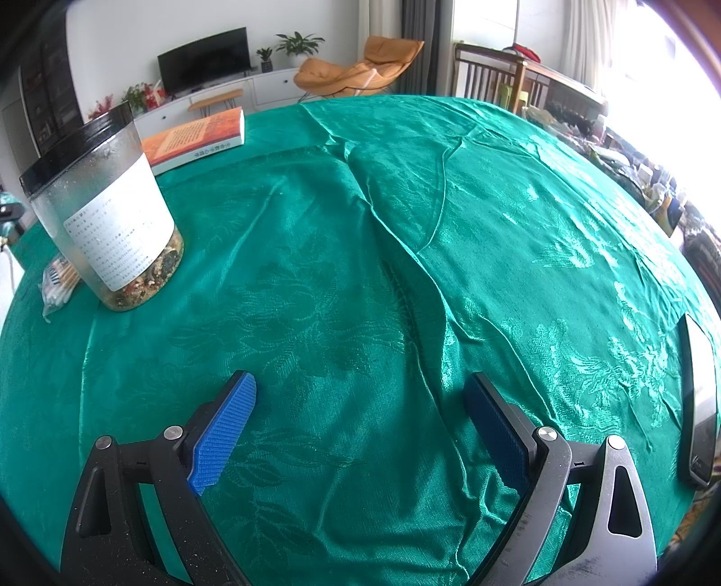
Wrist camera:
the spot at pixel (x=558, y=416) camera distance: 4 in
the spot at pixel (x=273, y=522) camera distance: 3 in
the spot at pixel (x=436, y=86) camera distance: 72 in
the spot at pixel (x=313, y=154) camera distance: 10 in
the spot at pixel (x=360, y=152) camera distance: 10 in
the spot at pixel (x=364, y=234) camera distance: 7 in
